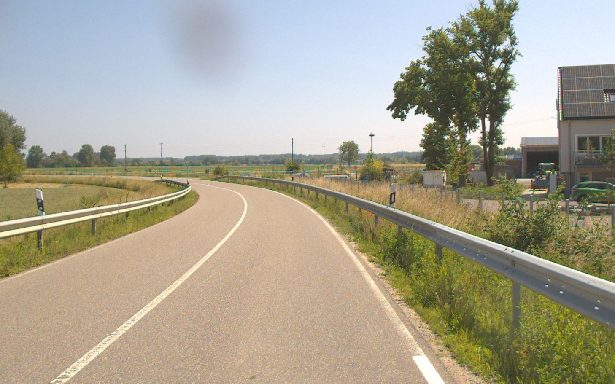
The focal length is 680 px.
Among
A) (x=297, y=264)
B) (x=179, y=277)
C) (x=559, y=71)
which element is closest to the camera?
(x=179, y=277)

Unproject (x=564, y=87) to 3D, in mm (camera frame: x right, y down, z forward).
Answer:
(21344, -8324, 55782)

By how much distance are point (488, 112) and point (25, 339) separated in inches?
2447

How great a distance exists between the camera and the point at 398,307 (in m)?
8.06

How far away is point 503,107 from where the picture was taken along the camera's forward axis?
63.6 metres

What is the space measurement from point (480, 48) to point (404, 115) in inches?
428

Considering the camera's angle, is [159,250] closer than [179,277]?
No

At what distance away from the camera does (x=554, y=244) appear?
11416 millimetres

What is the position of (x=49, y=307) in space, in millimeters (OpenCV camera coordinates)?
(-3196, 1358, 8610)

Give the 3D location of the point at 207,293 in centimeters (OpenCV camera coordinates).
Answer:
(-135, 130, 932)

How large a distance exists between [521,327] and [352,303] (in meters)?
2.43

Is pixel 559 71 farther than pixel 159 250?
Yes

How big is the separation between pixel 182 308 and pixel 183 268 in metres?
3.76

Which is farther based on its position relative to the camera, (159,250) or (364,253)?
(159,250)

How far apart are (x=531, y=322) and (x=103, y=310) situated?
193 inches

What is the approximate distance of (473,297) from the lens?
27.2 feet

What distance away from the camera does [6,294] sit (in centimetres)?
982

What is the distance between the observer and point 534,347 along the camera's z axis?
5880 mm

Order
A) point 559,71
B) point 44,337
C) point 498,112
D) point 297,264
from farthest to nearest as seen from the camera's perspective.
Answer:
point 498,112
point 559,71
point 297,264
point 44,337

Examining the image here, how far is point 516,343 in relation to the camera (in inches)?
235

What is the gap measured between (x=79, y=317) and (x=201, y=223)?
15949 millimetres

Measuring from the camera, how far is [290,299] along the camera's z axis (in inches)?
342

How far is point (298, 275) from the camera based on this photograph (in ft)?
35.6
